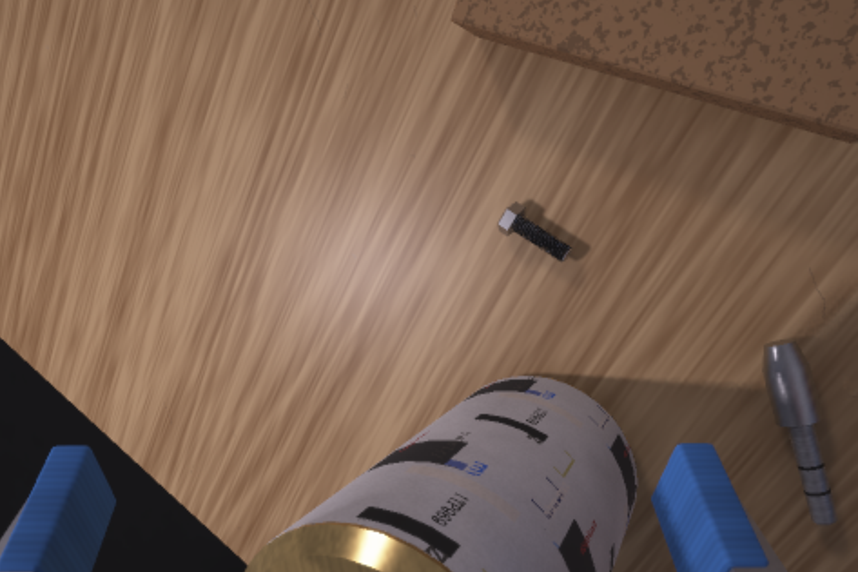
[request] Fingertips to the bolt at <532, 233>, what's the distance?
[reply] 11.4 cm
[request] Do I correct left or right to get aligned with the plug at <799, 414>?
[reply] right
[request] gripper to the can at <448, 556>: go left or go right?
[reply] right
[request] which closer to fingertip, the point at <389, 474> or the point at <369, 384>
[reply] the point at <389, 474>
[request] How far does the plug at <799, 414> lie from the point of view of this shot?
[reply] 17.3 cm
